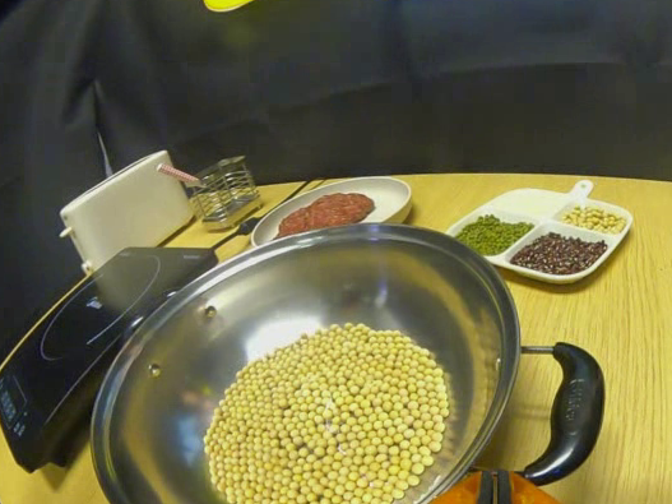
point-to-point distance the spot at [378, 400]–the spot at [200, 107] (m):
0.83
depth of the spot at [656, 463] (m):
0.14
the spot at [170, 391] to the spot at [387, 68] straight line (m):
0.57
